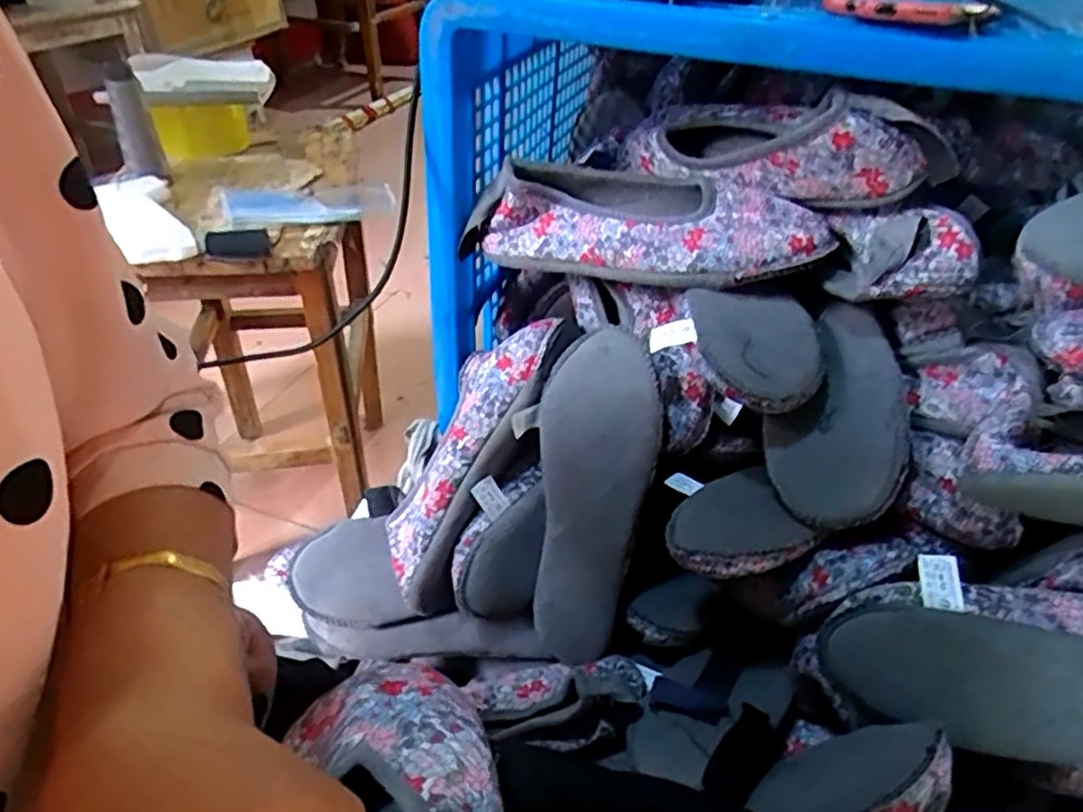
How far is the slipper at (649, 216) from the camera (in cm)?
52.7
